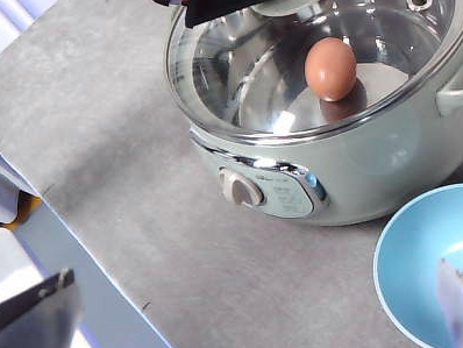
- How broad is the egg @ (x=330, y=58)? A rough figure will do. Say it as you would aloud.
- Four centimetres.
